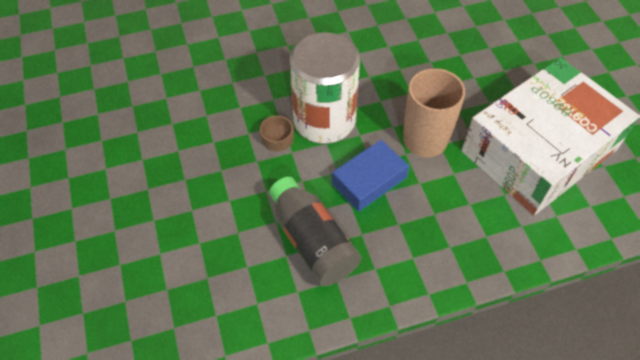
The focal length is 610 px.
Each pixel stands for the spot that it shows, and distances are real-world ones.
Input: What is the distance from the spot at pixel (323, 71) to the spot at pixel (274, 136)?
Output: about 120 millimetres
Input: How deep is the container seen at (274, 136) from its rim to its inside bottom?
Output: about 14 millimetres
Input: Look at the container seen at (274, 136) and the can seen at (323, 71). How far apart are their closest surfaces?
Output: about 5 millimetres
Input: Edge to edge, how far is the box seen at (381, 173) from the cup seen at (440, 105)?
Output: about 26 millimetres
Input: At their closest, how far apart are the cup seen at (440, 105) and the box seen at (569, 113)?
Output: about 15 millimetres
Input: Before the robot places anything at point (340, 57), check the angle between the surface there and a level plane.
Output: about 0°
